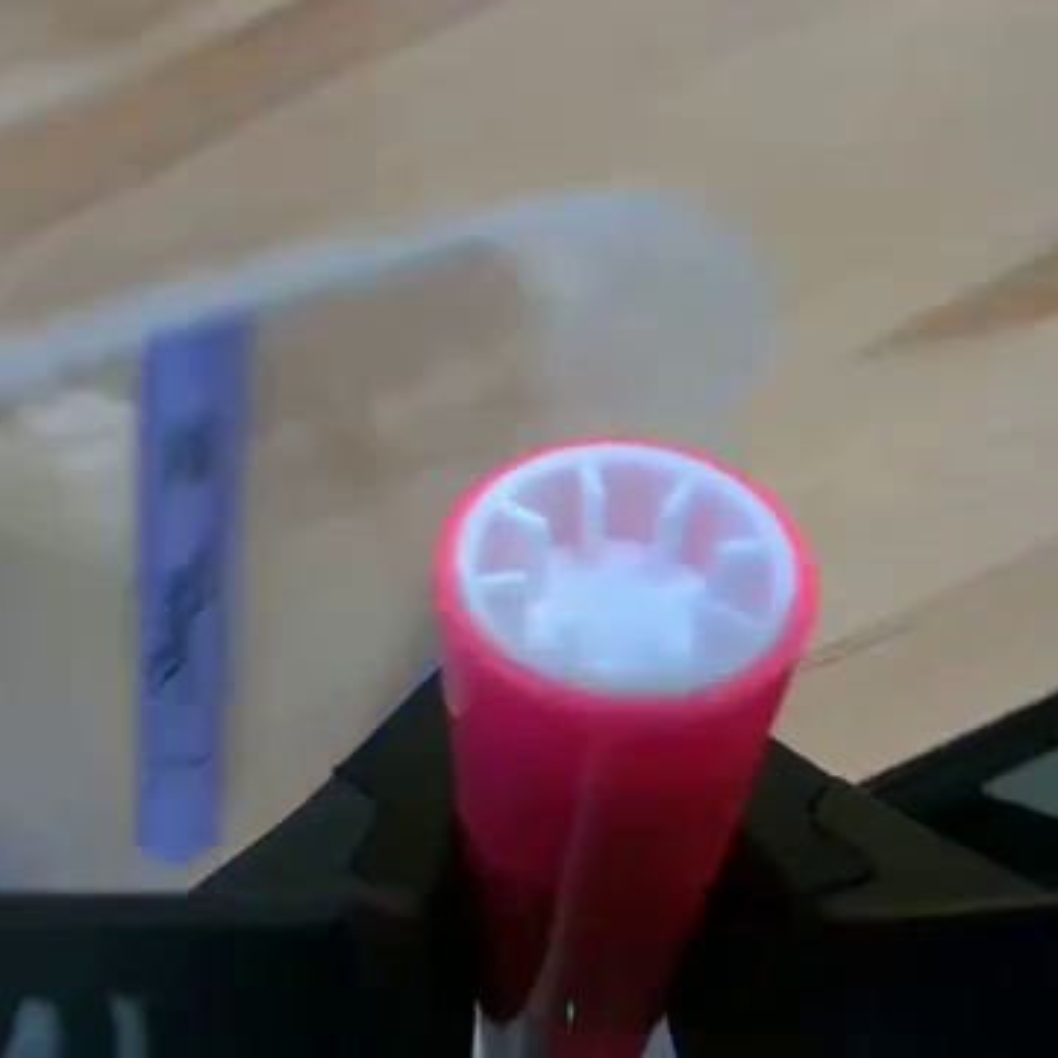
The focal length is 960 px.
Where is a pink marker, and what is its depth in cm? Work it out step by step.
Location: (624, 571)
Edges: (454, 749), (762, 749)
Apparent size = 762 - 454 = 308 px
True size: about 1.8 cm
Distance from the camera = focal length * true size / apparent size = 960 * 1.8 / 308 = 5.6 cm
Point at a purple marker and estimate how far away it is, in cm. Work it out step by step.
Location: (192, 380)
Edges: (139, 586), (236, 590)
Apparent size = sqrt((236 - 139)^2 + (590 - 586)^2) = 97 px
True size: about 2.0 cm
Distance from the camera = focal length * true size / apparent size = 960 * 2.0 / 97 = 19.8 cm
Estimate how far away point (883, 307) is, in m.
0.20
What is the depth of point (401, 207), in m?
0.18
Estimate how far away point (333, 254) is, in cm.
17.8
